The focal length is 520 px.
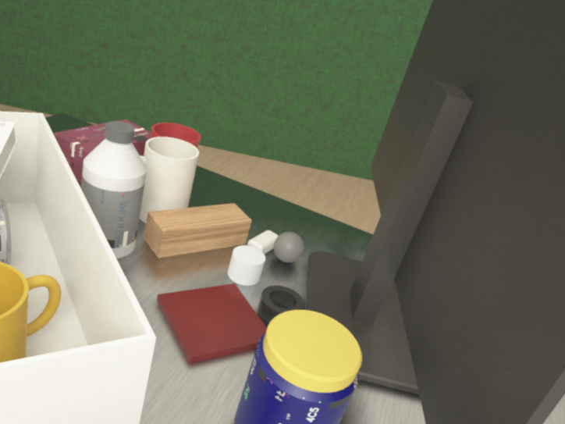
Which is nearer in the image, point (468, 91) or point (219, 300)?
point (468, 91)

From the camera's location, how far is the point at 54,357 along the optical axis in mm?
305

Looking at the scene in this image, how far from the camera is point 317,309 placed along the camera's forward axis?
598mm

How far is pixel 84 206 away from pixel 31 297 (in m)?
0.125

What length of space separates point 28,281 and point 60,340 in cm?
8.1

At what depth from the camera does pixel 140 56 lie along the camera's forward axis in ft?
8.743

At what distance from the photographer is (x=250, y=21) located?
8.651 feet

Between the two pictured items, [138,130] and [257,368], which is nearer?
[257,368]

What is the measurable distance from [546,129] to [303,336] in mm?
223

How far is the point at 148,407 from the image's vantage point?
0.434 meters

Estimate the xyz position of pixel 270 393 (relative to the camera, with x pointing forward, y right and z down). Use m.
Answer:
(0.381, -0.009, 0.133)

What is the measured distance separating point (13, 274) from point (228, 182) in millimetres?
469

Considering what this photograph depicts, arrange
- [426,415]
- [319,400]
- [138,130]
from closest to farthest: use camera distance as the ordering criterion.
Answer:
[319,400], [426,415], [138,130]

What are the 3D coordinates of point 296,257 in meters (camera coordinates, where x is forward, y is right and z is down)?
(0.669, 0.017, 0.058)

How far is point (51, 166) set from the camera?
554mm

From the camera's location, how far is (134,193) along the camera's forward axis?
0.568m

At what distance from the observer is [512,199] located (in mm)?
359
